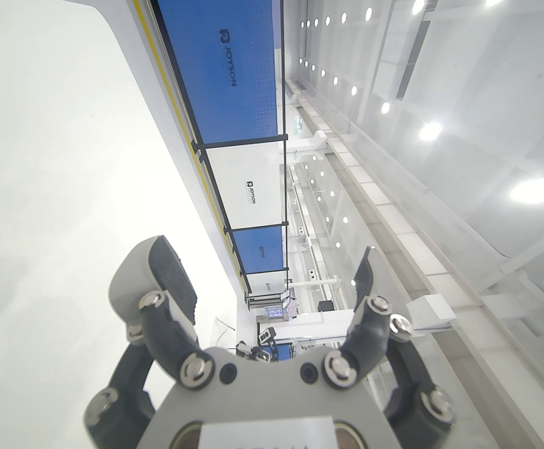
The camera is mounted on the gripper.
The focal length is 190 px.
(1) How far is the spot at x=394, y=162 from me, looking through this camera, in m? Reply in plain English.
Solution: It's roughly 3.31 m from the lens.
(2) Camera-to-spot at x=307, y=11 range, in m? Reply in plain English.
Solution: I'd say 5.30 m.
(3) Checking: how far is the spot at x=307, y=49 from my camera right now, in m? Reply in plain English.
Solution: 5.83 m or so.
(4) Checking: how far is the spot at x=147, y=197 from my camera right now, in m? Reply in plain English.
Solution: 0.32 m or so.
